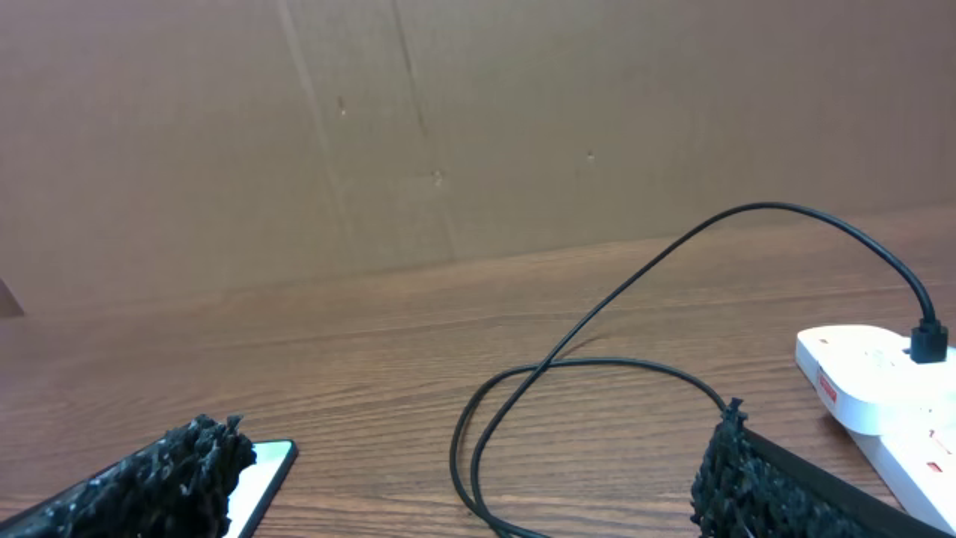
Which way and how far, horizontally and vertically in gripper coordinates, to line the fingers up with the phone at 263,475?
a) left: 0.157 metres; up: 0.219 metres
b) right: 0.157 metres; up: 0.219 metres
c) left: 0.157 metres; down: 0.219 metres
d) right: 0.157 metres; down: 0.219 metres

c

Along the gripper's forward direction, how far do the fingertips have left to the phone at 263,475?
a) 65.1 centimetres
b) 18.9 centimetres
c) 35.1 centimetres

b

